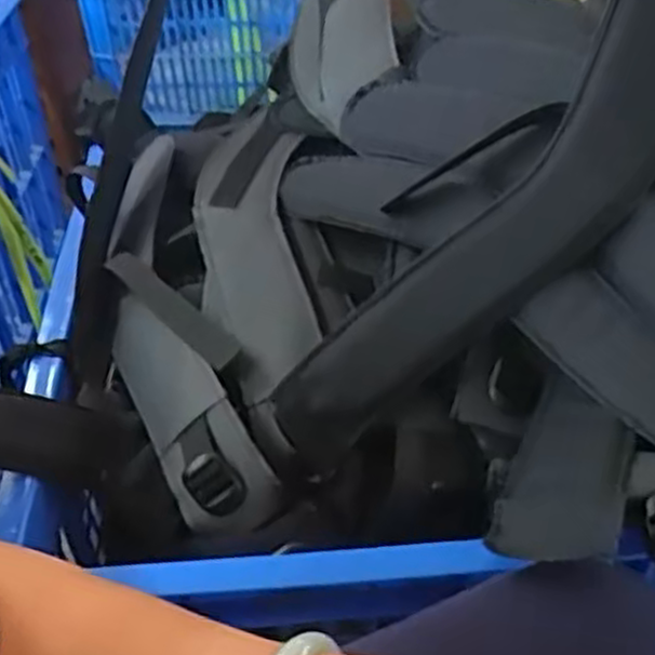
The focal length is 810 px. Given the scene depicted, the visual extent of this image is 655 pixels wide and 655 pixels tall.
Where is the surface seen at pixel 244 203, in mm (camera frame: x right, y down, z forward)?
(-68, -102, 689)

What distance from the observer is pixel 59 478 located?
556 mm

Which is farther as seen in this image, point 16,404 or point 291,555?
point 16,404

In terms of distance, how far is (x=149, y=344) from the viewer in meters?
0.63

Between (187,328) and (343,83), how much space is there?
0.28 metres

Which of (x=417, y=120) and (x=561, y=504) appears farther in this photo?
(x=417, y=120)

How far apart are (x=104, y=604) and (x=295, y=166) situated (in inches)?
18.21

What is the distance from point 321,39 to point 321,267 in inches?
10.89

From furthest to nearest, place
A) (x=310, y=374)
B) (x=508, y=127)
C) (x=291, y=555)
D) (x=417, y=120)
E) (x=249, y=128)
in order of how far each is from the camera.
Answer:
(x=249, y=128) → (x=417, y=120) → (x=508, y=127) → (x=310, y=374) → (x=291, y=555)

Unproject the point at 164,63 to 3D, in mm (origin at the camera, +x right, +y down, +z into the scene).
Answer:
(-245, -399, 1277)

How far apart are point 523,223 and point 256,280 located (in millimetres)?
205

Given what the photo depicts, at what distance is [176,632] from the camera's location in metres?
0.32

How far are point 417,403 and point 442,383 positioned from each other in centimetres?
2.3

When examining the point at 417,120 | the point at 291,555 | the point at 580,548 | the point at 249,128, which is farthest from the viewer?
the point at 249,128

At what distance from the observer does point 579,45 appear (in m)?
0.64

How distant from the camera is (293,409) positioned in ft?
1.73

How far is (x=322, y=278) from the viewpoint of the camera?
63.8 centimetres

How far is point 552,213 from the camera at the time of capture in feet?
1.83

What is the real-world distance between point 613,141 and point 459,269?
133 mm

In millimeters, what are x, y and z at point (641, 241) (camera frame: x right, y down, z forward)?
(212, -57, 543)

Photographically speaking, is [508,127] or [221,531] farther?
[508,127]

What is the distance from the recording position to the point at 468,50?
2.210 ft

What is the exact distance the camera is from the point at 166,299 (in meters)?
0.64
